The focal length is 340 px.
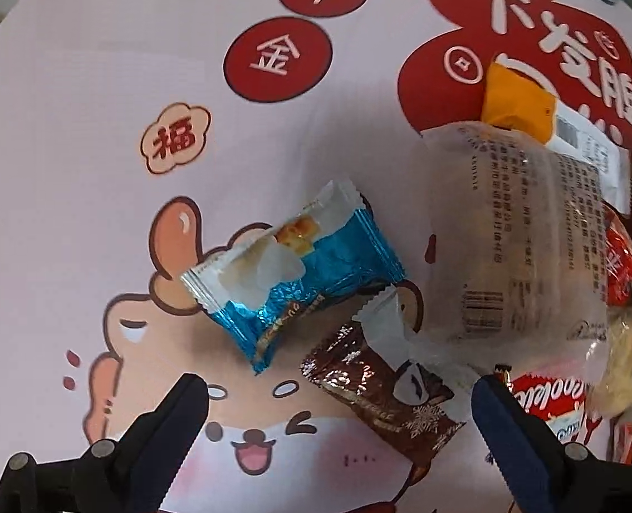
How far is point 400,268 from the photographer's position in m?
0.140

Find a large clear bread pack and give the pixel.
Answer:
(518, 236)

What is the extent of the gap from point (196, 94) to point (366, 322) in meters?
0.136

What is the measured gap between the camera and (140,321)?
0.139 m

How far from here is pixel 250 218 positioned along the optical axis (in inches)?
5.76

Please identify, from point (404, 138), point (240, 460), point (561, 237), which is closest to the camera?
point (561, 237)

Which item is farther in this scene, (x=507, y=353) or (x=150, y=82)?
(x=150, y=82)

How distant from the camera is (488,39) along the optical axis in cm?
16.8

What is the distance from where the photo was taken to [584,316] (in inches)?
4.17

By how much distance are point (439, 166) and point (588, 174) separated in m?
0.073

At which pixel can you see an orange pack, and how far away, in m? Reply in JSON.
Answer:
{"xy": [518, 107], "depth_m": 0.148}

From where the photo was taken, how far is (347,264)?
129mm

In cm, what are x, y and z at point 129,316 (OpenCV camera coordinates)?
(-8.6, 2.6, 13.8)

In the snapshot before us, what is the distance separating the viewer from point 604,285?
105 millimetres

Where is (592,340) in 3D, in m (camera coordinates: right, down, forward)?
(0.116, 0.033, 0.106)

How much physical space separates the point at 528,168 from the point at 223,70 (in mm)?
149

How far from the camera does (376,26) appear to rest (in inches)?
6.38

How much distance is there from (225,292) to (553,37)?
290 millimetres

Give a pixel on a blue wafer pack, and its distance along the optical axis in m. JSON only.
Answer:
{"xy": [294, 275], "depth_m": 0.124}

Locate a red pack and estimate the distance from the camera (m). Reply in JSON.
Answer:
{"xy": [550, 401], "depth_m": 0.132}

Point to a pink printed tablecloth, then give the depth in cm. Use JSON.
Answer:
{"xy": [60, 142], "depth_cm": 14.4}

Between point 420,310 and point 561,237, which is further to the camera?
point 420,310

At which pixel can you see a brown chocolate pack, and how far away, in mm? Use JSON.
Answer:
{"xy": [382, 397], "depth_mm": 130}
